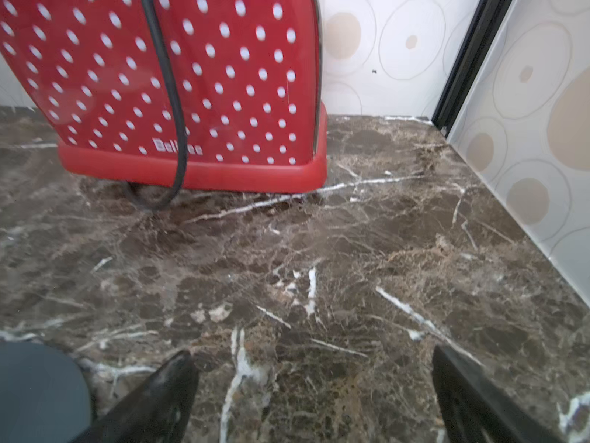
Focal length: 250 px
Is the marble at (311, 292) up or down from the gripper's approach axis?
down
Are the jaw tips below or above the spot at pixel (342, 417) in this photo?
above
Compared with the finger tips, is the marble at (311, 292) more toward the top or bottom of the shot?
top
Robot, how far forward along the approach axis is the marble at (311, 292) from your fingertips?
0.091 m
